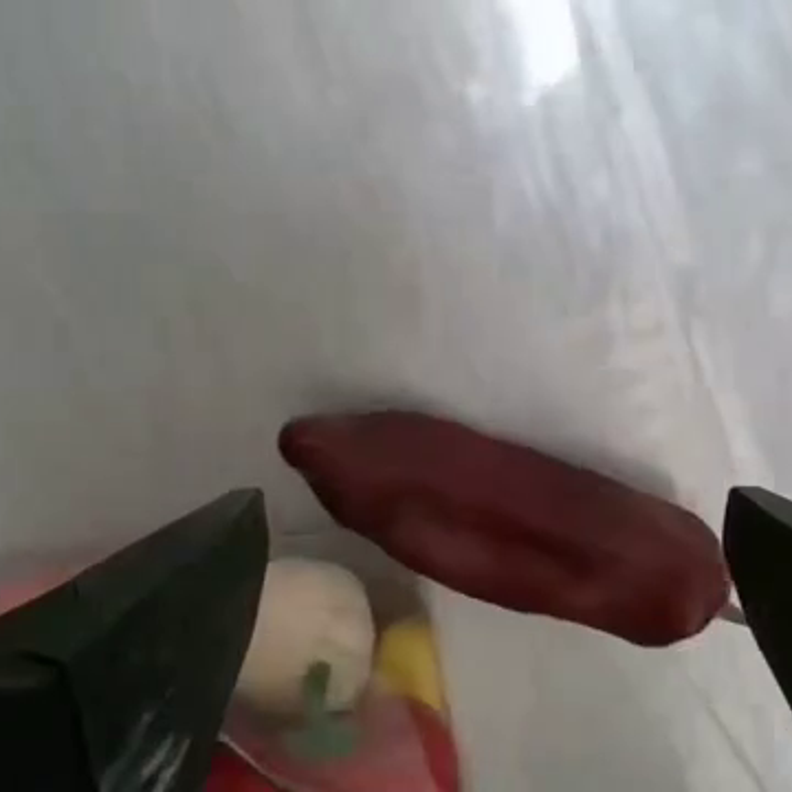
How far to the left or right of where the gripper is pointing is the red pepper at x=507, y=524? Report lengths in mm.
Approximately 9mm to the right.
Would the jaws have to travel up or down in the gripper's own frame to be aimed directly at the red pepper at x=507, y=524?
You'd move down.
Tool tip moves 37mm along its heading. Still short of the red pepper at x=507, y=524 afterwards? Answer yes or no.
Yes.
